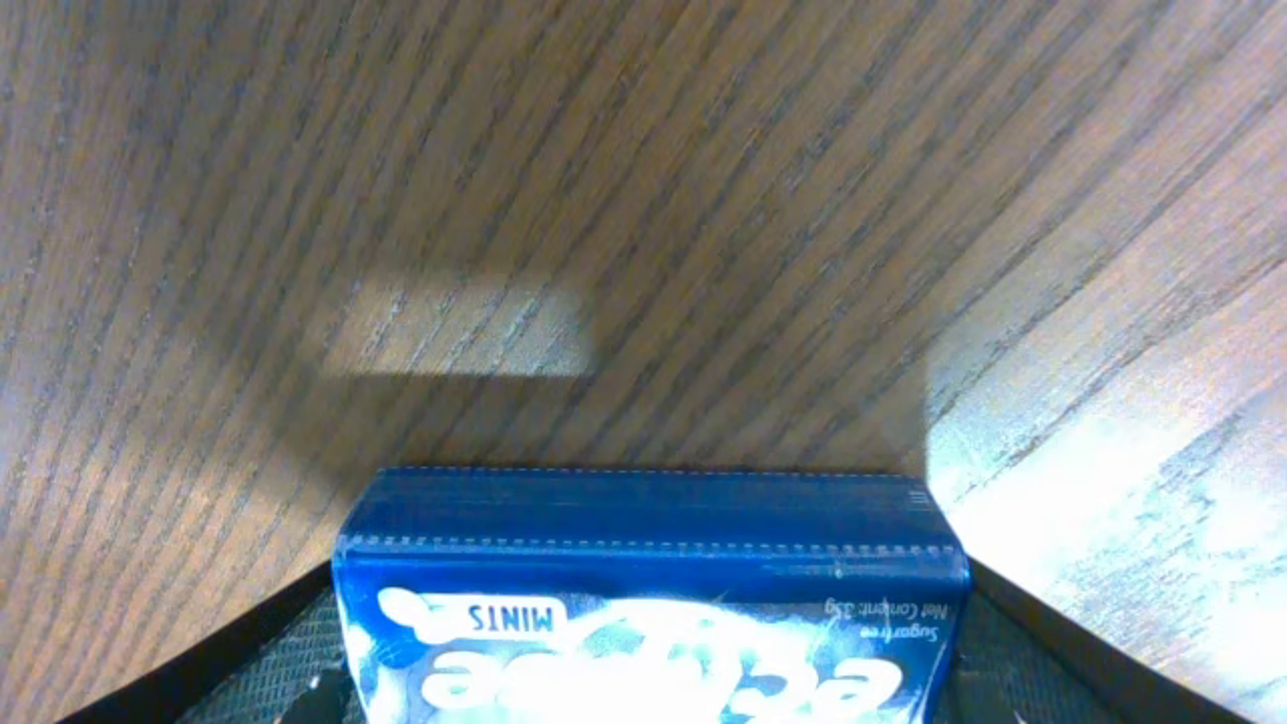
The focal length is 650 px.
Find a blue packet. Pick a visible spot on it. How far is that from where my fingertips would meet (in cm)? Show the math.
Where the fingertips would meet: at (636, 598), depth ≈ 9.5 cm
Blue packet: at (566, 596), depth ≈ 7.5 cm
Forward = object depth − fingertip depth = 7.5 − 9.5 = -2.0 cm
Right of the fingertips ≈ -0.8 cm
Down from the fingertips ≈ -0.8 cm
Straight-line distance = √(forward² + right² + down²) = √((-2.0)² + (-0.8)² + (-0.8)²) = 2.3 cm
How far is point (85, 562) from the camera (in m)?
0.11
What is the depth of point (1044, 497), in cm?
9.6
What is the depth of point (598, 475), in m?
0.09
